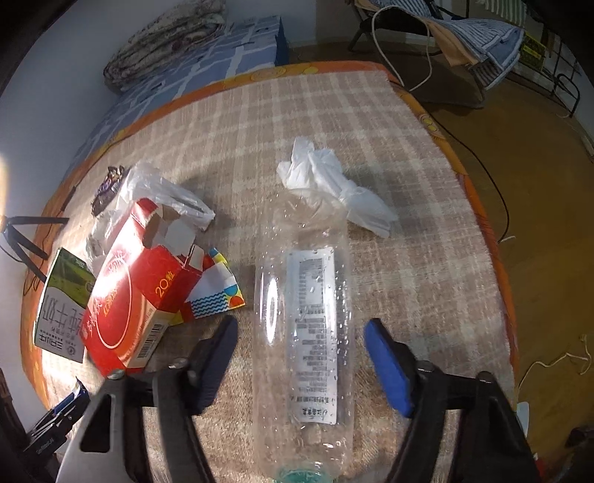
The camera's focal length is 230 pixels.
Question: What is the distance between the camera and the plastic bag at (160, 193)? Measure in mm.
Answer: 166 mm.

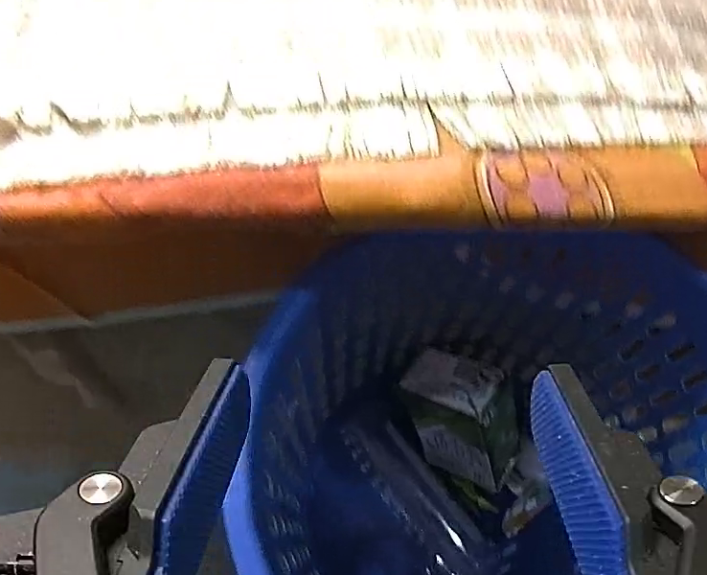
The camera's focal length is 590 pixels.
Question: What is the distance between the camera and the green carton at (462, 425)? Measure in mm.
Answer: 366 mm.

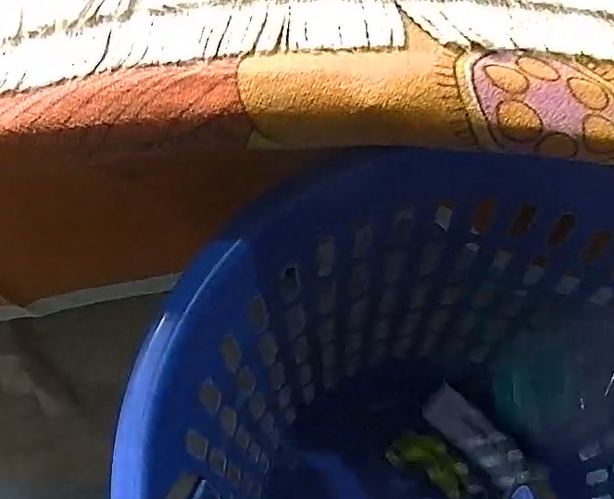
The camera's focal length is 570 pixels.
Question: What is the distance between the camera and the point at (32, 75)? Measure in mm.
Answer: 142 mm.

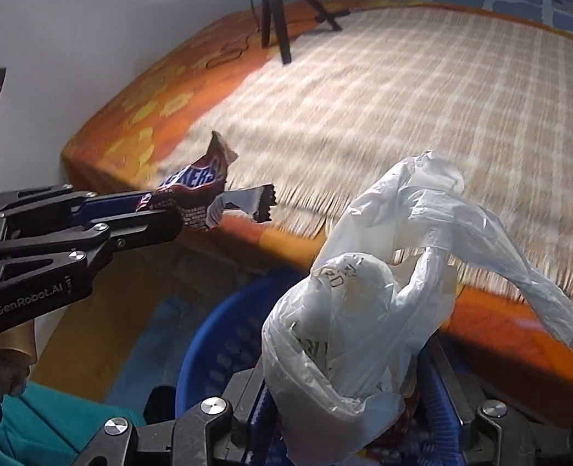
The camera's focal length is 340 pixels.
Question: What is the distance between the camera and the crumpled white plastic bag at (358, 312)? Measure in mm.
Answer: 95 mm.

